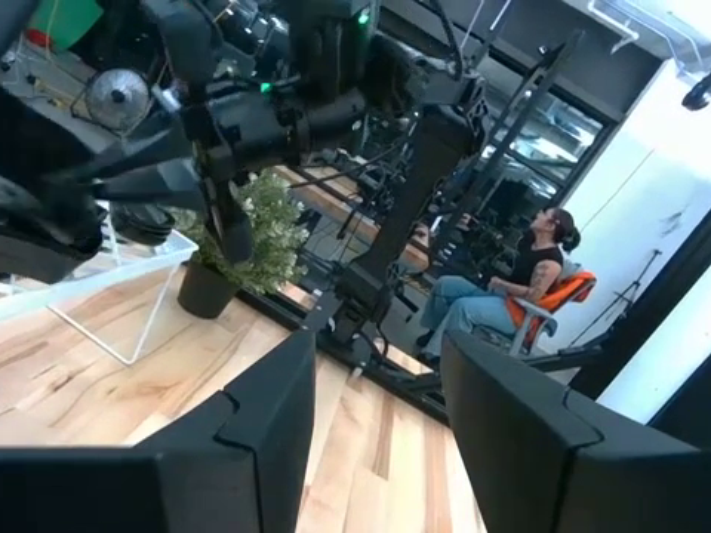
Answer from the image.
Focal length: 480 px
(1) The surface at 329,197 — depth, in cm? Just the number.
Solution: 203.9
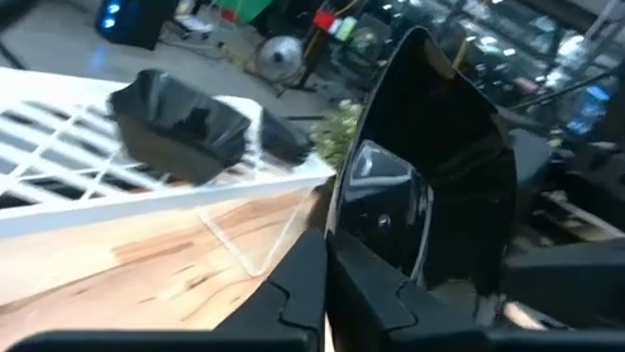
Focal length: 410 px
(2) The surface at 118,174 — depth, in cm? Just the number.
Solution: 25.0
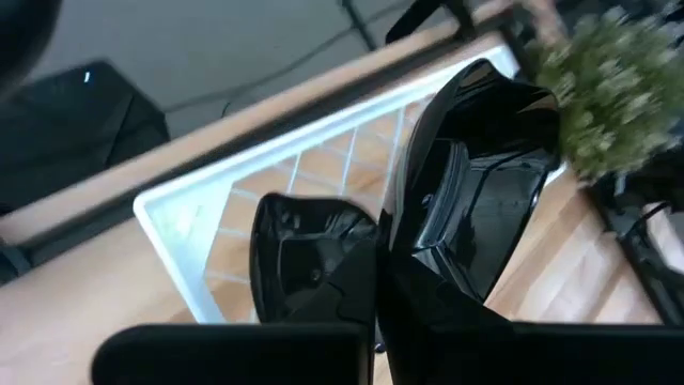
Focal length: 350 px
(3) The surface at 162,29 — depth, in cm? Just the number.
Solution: 118.5
